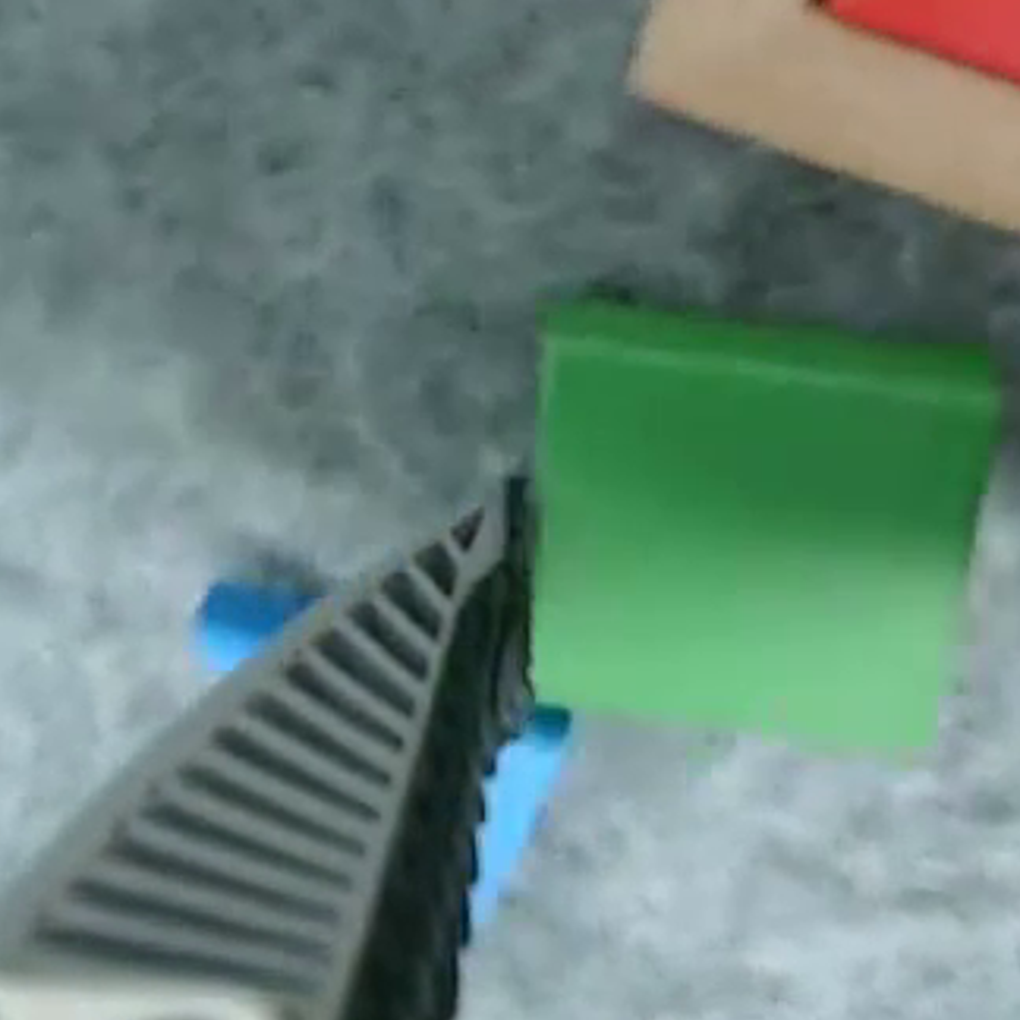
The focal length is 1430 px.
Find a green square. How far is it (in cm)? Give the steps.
Location: (769, 527)
Edges: (536, 505), (971, 555)
Size in the image = sqrt((971 - 536)**2 + (555 - 505)**2) = 438 px
True size ~ 3.4 cm
Depth = focal length * true size / size in the image = 1430 * 3.4 / 438 = 11.1 cm
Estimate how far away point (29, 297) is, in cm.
11.8
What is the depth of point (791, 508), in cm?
11.0
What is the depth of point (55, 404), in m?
0.121
